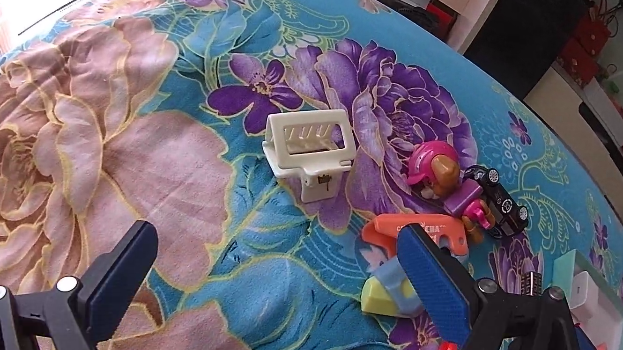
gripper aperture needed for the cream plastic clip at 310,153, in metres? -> 0.054 m
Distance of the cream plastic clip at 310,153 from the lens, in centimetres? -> 16.3 cm
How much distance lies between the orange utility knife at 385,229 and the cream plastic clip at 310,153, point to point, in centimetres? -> 6.1 cm
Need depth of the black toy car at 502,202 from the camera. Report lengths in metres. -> 0.162 m
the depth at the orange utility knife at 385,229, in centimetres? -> 14.6 cm
